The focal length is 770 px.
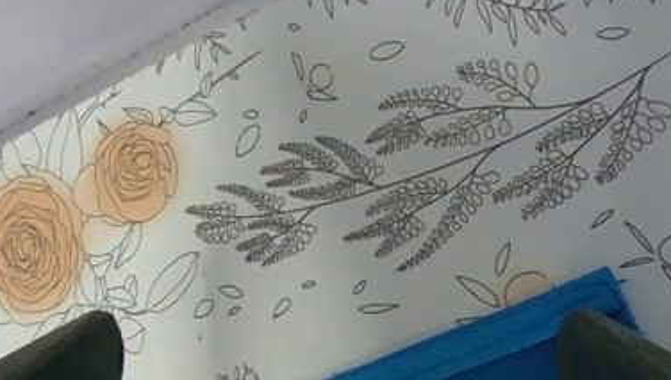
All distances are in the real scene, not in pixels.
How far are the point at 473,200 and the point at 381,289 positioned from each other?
0.03m

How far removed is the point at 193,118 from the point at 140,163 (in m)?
0.02

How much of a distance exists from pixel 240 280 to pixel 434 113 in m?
0.06

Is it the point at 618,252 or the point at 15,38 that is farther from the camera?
the point at 15,38

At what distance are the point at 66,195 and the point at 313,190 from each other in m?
0.07

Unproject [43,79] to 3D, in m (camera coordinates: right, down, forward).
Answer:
(-0.076, -0.029, 0.204)

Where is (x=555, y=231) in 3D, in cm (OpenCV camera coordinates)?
(4.4, 0.8, 15.2)

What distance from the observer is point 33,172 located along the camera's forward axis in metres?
0.21

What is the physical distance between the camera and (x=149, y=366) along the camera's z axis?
19.1cm

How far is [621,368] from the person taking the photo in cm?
11.5

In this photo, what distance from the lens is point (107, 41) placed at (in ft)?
0.64

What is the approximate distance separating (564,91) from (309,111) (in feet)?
0.18

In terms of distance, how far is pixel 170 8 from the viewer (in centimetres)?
18.8

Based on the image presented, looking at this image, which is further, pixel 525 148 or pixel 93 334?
pixel 525 148

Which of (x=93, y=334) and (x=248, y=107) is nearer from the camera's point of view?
(x=93, y=334)

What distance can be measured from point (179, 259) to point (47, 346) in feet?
0.23

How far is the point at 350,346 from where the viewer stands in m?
0.17

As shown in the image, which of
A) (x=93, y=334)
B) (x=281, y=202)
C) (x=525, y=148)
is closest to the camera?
(x=93, y=334)

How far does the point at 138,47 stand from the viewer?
7.77 inches

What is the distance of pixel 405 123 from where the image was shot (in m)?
0.17

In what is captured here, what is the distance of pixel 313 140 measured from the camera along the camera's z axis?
0.18m

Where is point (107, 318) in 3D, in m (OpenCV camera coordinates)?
(-0.042, 0.024, 0.142)

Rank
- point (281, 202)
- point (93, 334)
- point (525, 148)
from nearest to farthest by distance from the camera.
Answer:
1. point (93, 334)
2. point (525, 148)
3. point (281, 202)
